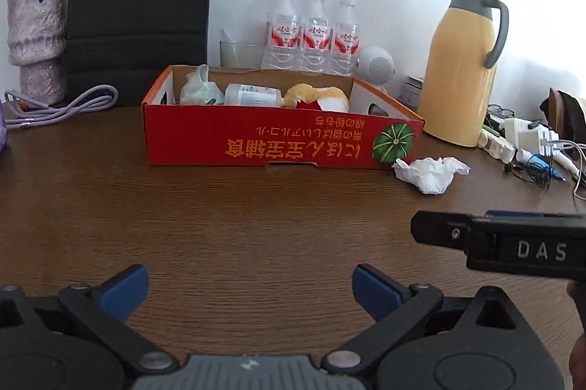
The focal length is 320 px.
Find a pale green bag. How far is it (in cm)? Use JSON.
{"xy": [201, 89], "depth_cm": 45.6}
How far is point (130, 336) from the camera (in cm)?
6.6
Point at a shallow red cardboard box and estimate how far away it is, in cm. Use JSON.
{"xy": [261, 141], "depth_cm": 33.7}
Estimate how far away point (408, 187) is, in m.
0.347
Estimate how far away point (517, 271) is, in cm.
9.5
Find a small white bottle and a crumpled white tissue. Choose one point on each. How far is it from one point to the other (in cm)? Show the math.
Small white bottle: pixel (253, 95), depth ≈ 45.6 cm
Crumpled white tissue: pixel (431, 173), depth ≈ 32.5 cm
Gap in the image plane ≈ 23.4 cm
Depth gap = 45.6 − 32.5 = 13.1 cm
Distance = √(gap in the image plane² + depth gap²) = √(23.4² + 13.1²) = 26.8 cm
